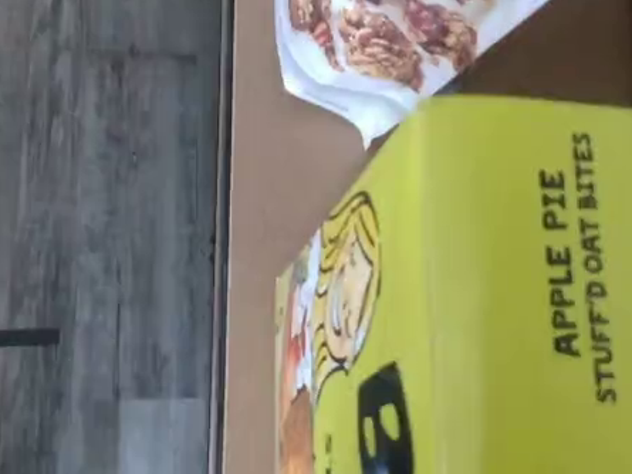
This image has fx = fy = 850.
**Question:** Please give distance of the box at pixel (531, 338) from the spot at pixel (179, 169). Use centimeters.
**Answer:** 93.6 centimeters

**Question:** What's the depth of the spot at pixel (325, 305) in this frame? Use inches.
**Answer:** 7.4 inches

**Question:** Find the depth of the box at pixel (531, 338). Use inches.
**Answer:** 4.9 inches

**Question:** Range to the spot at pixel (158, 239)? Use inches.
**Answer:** 39.7 inches

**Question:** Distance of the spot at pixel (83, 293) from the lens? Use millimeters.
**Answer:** 981 millimeters

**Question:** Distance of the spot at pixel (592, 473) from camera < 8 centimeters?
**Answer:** No

